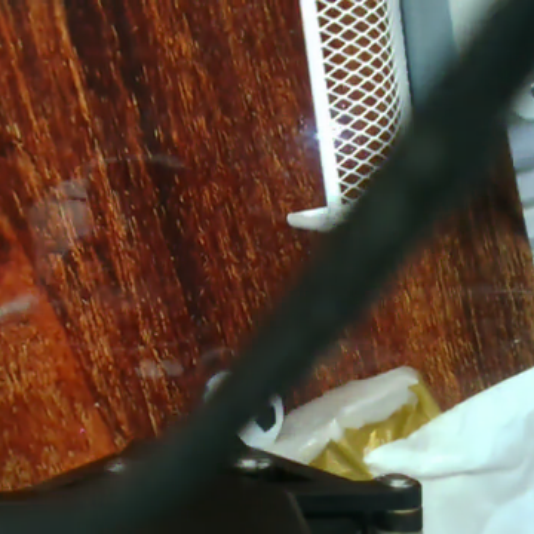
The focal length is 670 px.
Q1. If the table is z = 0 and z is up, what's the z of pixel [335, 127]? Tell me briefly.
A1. Relative to the table, the height of pixel [335, 127] is 65 millimeters.

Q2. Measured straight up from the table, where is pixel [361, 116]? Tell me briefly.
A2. Pixel [361, 116] is 61 millimeters above the table.

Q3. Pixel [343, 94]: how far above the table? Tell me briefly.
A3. Relative to the table, the height of pixel [343, 94] is 63 millimeters.

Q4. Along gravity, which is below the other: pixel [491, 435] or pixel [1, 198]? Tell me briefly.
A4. The one that's lower is pixel [1, 198].

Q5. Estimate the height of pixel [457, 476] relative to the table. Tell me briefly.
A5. Pixel [457, 476] is 30 millimeters above the table.

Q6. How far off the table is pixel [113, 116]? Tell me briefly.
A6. Pixel [113, 116] is 0 millimeters above the table.

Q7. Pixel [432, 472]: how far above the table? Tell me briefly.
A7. Relative to the table, the height of pixel [432, 472] is 36 millimeters.

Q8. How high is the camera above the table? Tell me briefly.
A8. The lens's height over the table is 283 millimeters.

